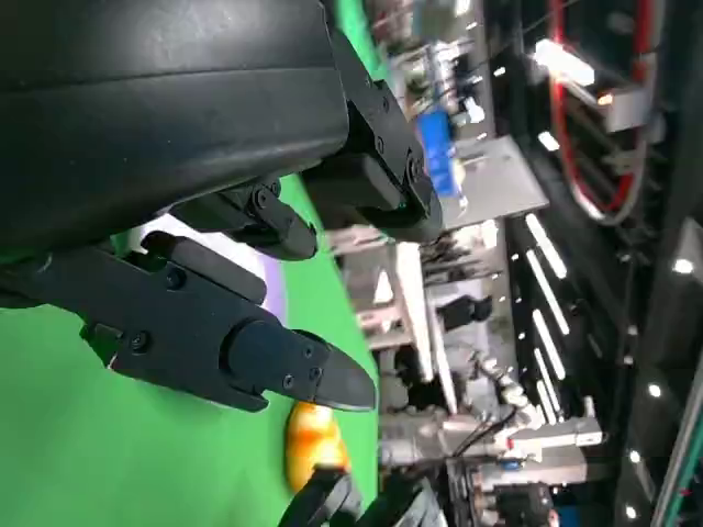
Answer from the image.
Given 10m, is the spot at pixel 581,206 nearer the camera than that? Yes
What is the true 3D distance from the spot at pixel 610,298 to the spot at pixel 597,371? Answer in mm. 1118mm
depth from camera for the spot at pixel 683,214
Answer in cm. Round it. 382cm
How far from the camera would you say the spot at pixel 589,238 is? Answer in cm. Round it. 532cm
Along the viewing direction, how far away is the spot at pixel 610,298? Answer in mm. 4913mm
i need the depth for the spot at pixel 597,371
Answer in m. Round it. 5.44m
